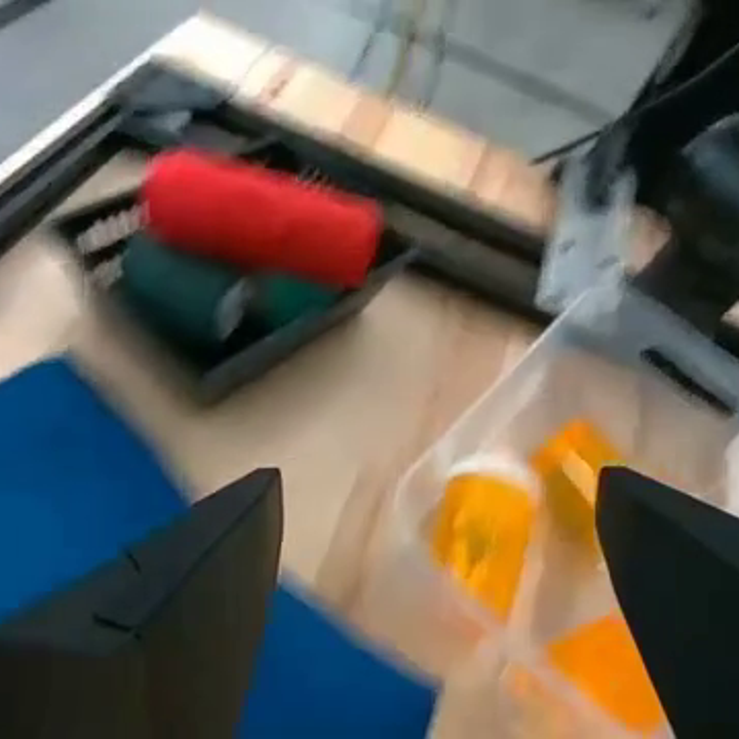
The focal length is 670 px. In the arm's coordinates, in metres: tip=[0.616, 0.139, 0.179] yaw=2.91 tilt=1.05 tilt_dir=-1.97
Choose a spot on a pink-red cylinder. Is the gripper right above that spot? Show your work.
Pink-red cylinder: at (261, 216)
Where the gripper would land: (314, 680)
Gap right in the image ≈ -0.039 m
Gap up in the image ≈ 0.190 m
Image right, in the arm's axes = (cos(yaw), sin(yaw)) = (cos(2.91), sin(2.91)) = (-0.973, 0.230)
Image up, in the arm's axes = (-sin(yaw), cos(yaw)) = (-0.230, -0.973)
Move = gap right × image right + gap up × image up = -0.039 × (-0.973, 0.230) + 0.190 × (-0.230, -0.973) = (-0.006, -0.194) m
Target = tip + move = (0.616, 0.139) + (-0.006, -0.194) = (0.610, -0.055) m
Distance to move = √((-0.006)² + (-0.194)²) = 0.194 m
Lined up (within 0.02 m)? 0.194 ≥ 0.02, so no
